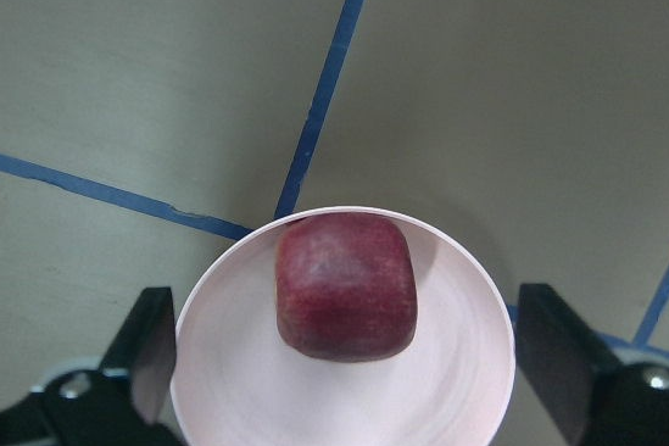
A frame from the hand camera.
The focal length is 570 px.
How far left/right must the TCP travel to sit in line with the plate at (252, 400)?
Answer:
4.6 centimetres to the left to line up with the plate at (252, 400).
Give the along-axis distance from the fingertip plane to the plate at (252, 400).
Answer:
16.5 centimetres forward.
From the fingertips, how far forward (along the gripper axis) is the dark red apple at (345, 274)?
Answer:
Looks like 10.0 centimetres.
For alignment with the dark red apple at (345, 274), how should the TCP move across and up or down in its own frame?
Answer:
In the tool frame, pointing the fingers straight at the dark red apple at (345, 274) calls for a shift of 0.6 centimetres to the right and 3.3 centimetres down.
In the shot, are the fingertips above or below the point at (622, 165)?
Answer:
The fingertips appear below the point at (622, 165) in the shot.
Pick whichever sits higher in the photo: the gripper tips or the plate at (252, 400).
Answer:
In the photo, the gripper tips appear higher than the plate at (252, 400).
